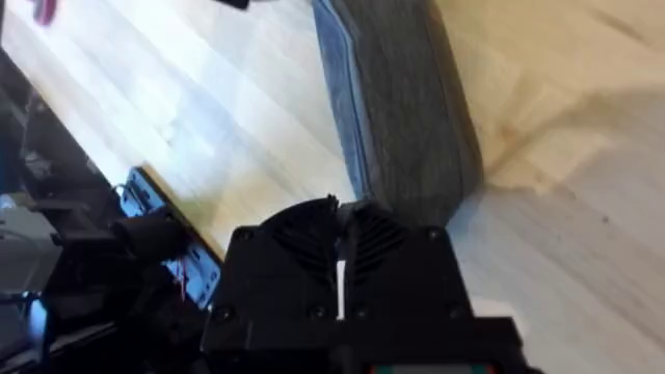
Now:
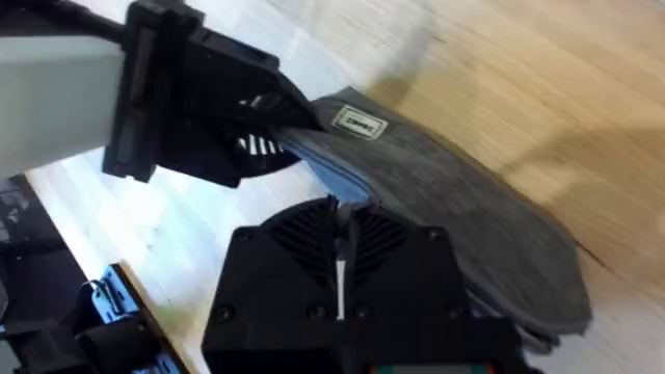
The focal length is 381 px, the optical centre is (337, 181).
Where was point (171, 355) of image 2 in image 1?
[200, 243]
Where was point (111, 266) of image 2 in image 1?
[135, 169]
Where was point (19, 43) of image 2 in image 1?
out of view
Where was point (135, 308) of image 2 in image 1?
[161, 203]
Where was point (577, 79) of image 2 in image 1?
out of view
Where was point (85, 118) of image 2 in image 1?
out of view
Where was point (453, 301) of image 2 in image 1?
on the gripper
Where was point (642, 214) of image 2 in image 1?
out of view
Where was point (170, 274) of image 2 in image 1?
[192, 165]
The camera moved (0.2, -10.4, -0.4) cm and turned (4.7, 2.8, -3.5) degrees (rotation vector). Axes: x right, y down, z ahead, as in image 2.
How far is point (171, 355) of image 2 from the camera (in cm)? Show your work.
Same point in image 1: (200, 243)
Lens distortion: small
Corrected for the turn = (200, 243) rotated by (-4.7, -2.8, 3.5) degrees = (171, 268)
Parallax in y = 268 - 355 = -87 px
Pixels from centre = 268 - 181 = 87 px
Depth = (focal length × move down - pixels from centre × move ahead) / parallax = (381 × (-10.4) - 87 × (-0.4)) / (-87) = (-3962.4 - (-34.8)) / (-87) = -3927.6 / (-87) = 45.1 cm
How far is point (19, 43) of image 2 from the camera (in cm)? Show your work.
Same point in image 1: out of view, so can't triangulate
Estimated depth ≈ 15.2 cm
